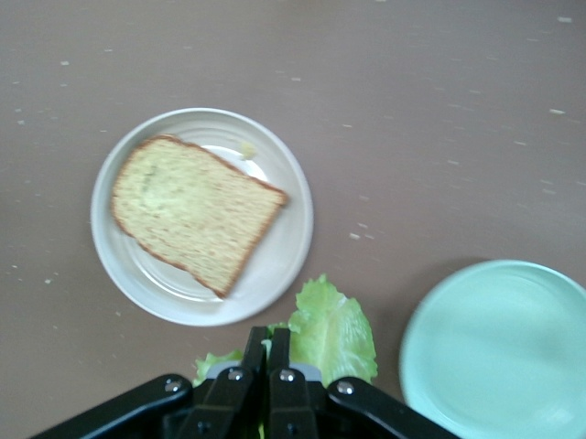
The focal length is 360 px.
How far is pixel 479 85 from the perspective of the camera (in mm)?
343

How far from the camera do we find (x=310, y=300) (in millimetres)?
176

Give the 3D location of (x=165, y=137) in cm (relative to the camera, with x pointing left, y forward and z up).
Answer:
(11.8, 32.0, 7.6)

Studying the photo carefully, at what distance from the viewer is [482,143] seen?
0.345 m

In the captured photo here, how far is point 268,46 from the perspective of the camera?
1.125ft

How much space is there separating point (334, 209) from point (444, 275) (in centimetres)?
12.7

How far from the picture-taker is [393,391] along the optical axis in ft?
1.153

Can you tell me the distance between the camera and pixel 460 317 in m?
0.342

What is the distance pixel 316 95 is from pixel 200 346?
0.272m

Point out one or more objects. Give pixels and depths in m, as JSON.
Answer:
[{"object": "ruffled green lettuce leaf", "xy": [333, 331], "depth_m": 0.169}]

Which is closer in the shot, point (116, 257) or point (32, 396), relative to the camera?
point (116, 257)

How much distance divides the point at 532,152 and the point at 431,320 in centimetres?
19.3

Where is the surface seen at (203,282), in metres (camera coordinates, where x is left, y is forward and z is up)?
(0.085, 0.327, -0.056)

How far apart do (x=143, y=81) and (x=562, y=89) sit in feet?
1.344

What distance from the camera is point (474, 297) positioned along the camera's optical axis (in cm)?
34.0

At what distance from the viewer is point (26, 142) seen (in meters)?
0.345
